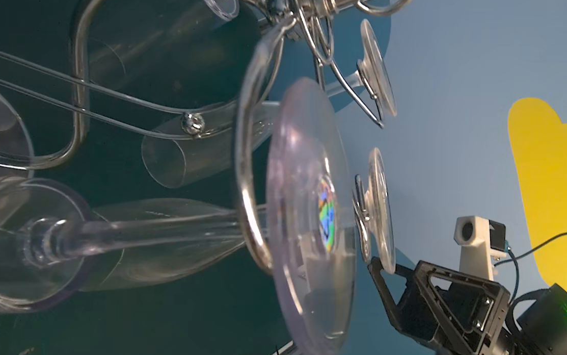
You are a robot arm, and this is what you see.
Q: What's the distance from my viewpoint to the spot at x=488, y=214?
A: Close to 24.7 inches.
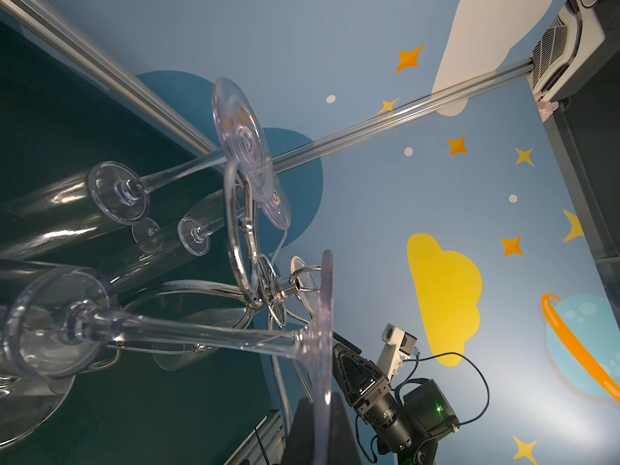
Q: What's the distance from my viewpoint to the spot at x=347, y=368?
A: Close to 15.0 inches.
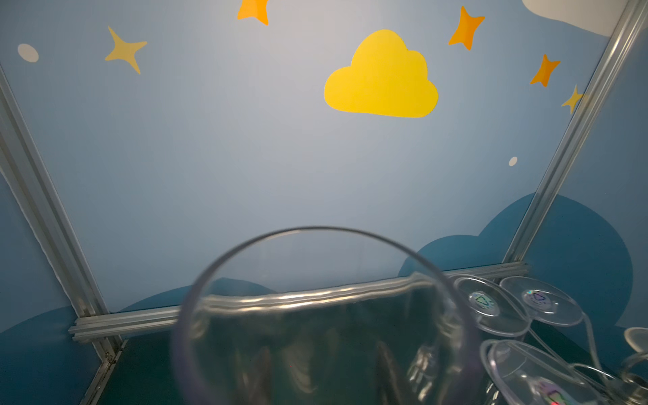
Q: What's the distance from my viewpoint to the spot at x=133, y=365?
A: Close to 19.0 inches.
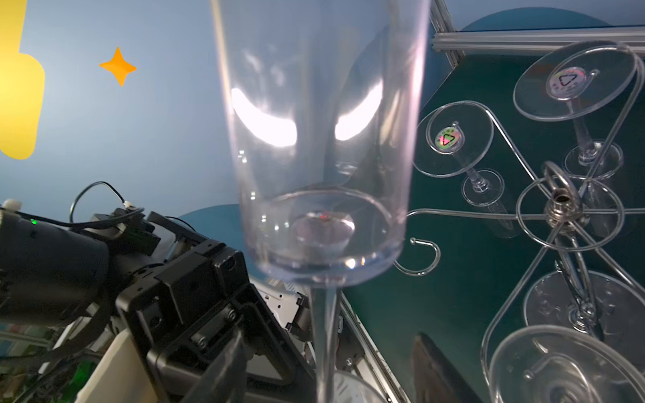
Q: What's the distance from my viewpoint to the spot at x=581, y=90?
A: Close to 8.1 inches.
